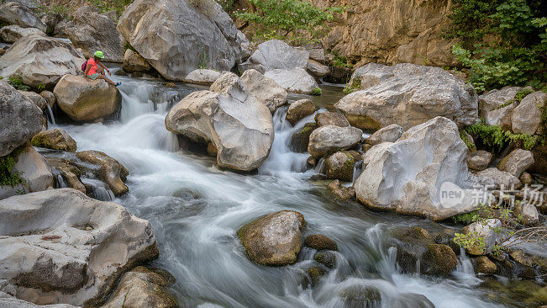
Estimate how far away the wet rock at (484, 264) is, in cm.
534.8
